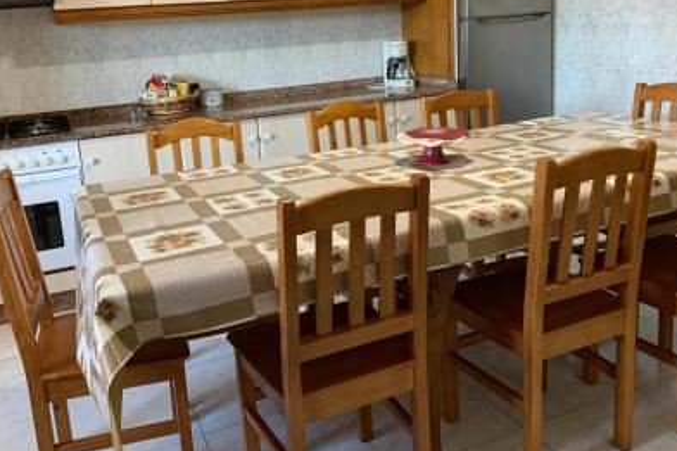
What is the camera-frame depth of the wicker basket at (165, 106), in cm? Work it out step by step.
Edge pixels: (139, 104), (197, 101)
Real size parallel to the image plane: about 30.3 cm
Apparent size = sqrt((197 - 139)^2 + (104 - 101)^2) = 58 px
Focal length: about 660 px
Depth = focal length * real size / apparent size = 660 * 30.3 / 58 = 344.8 cm
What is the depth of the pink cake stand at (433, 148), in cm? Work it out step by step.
Edge pixels: (400, 136), (466, 134)
Real size parallel to the image plane: about 20.7 cm
Apparent size = sqrt((466 - 400)^2 + (136 - 134)^2) = 66 px
Depth = focal length * real size / apparent size = 660 * 20.7 / 66 = 207.0 cm
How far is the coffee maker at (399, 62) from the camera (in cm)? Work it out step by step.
Edge pixels: (399, 39), (399, 90)
Real size parallel to the image plane: about 30.5 cm
Apparent size = 90 - 39 = 51 px
Depth = focal length * real size / apparent size = 660 * 30.5 / 51 = 394.7 cm
